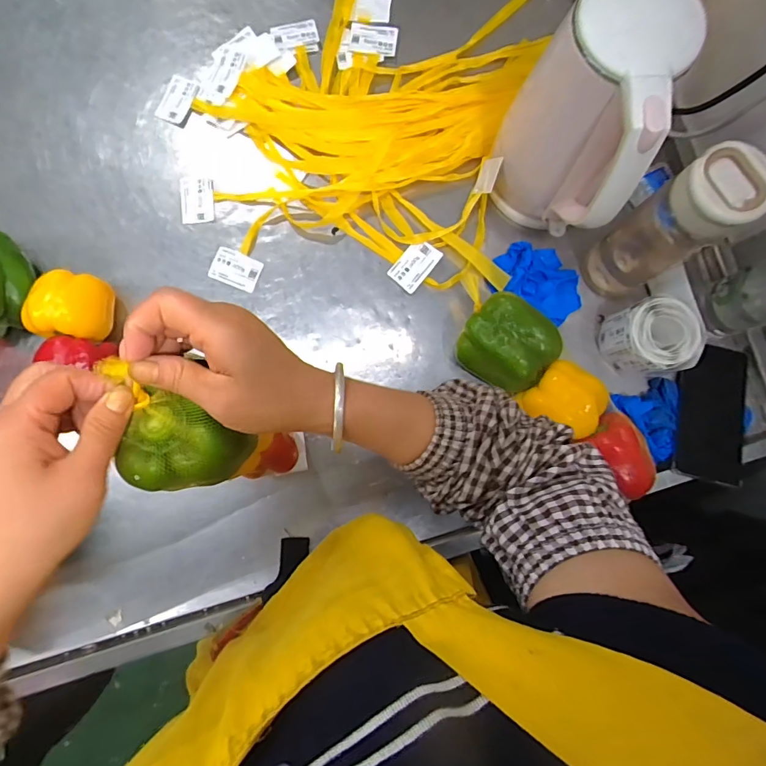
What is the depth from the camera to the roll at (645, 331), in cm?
52.6
